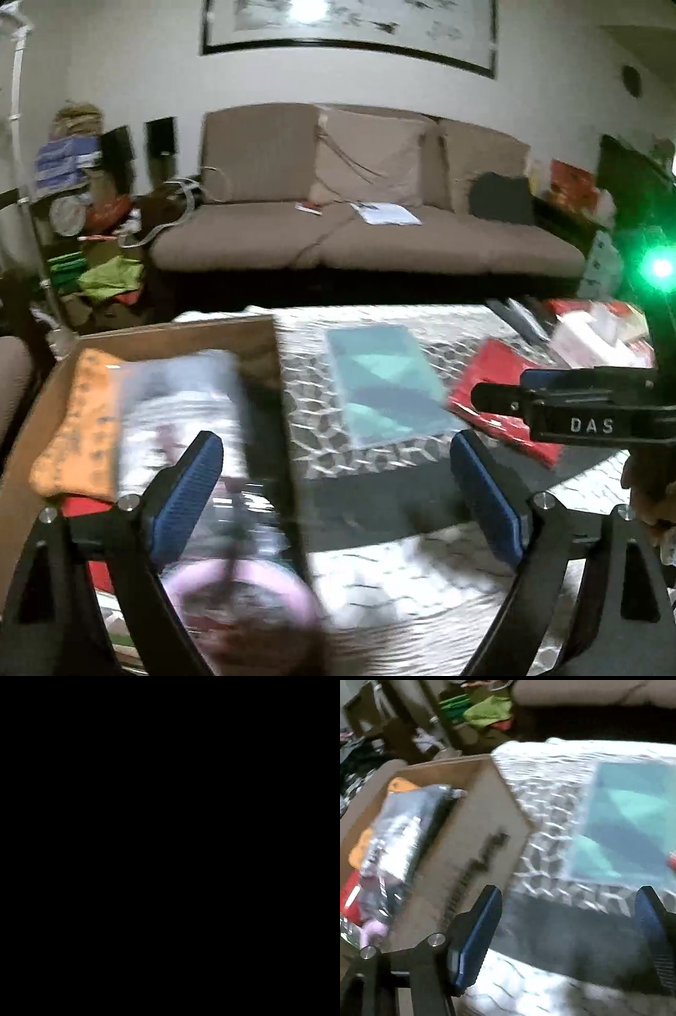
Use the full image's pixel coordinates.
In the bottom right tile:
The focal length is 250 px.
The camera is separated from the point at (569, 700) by 85 centimeters.
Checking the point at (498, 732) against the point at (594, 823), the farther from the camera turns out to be the point at (498, 732).
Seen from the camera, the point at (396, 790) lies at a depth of 41 centimeters.
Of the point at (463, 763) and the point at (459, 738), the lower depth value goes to the point at (463, 763).
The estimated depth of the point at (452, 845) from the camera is 26 centimeters.
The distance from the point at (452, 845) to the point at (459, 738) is 142 centimeters.
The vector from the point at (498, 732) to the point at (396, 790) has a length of 109 centimeters.
